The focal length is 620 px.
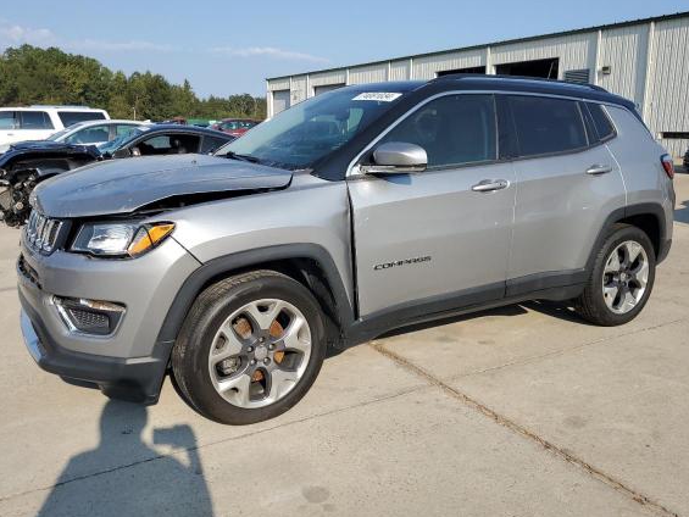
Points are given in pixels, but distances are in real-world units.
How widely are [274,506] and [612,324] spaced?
3.20 meters

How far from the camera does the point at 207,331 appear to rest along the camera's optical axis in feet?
9.68

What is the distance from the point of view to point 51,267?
291 centimetres

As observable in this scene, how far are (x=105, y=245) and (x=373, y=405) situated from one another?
5.43 feet

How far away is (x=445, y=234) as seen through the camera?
3643 mm

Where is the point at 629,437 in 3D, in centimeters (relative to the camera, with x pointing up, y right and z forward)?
(-90, 144, 312)

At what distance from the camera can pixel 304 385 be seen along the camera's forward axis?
333 cm

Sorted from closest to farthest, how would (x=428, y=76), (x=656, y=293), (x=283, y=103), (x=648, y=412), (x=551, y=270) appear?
(x=648, y=412) < (x=551, y=270) < (x=656, y=293) < (x=428, y=76) < (x=283, y=103)

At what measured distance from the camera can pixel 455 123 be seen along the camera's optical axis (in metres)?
3.82

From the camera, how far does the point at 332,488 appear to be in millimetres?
2696

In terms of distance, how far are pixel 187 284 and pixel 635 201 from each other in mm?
3369

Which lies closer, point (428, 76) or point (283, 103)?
point (428, 76)

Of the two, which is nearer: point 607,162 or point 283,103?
point 607,162

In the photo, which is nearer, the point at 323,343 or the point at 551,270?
the point at 323,343

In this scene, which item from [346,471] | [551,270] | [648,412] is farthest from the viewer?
[551,270]

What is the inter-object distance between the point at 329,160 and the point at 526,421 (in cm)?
176

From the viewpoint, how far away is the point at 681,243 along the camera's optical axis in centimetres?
808

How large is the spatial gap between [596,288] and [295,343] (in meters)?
2.45

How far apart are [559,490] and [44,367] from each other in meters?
2.42

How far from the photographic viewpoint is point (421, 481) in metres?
2.75

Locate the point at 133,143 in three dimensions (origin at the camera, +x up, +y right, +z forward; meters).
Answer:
(1.64, -2.99, 8.74)

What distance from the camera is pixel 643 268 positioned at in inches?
188

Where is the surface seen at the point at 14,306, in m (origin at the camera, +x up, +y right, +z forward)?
(-0.41, -2.83, 5.30)
